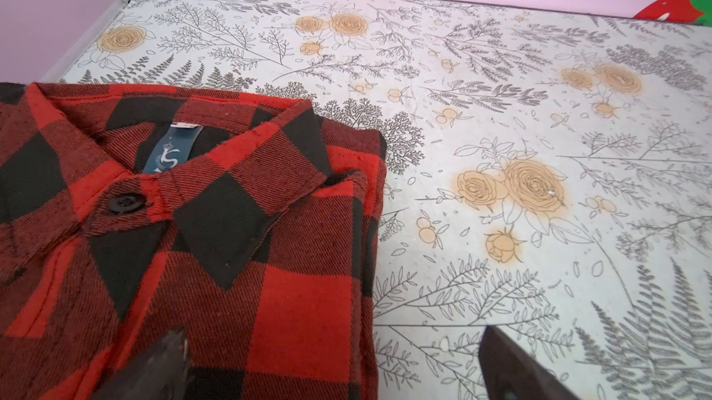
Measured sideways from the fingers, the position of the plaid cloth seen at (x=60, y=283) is 10 cm to the left.
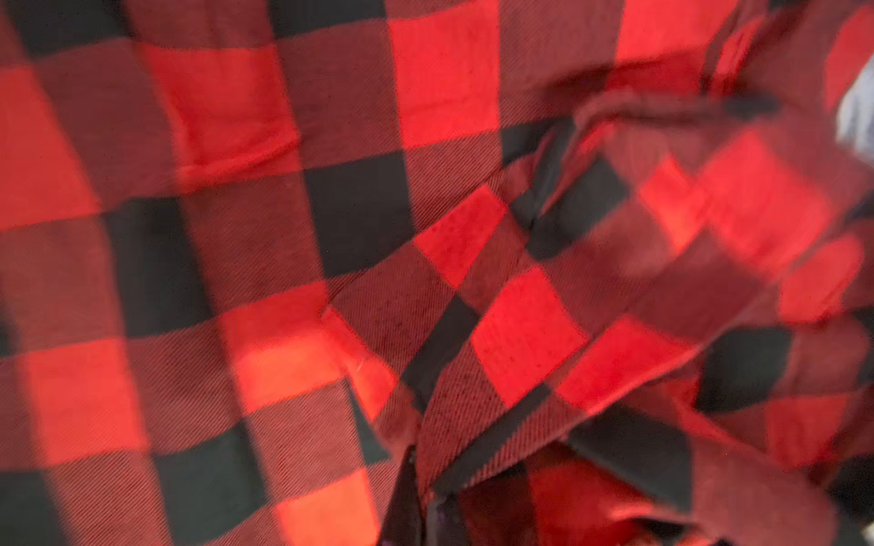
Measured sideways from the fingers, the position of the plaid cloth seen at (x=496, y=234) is 3 cm to the right.
